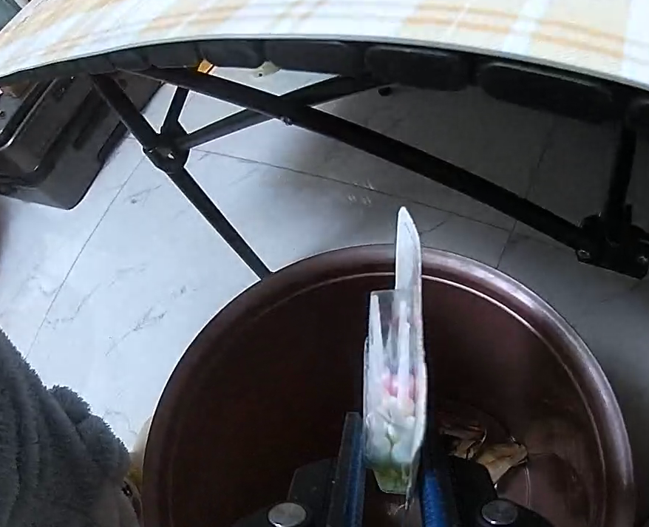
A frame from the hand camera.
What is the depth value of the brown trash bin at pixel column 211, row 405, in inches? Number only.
10.6
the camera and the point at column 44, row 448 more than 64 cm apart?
no
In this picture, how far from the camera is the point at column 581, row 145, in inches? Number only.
24.5
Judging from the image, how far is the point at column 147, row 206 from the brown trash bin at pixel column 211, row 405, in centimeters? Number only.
70.6
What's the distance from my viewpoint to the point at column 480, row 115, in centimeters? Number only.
71.4
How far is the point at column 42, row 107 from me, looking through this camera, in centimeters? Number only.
83.2
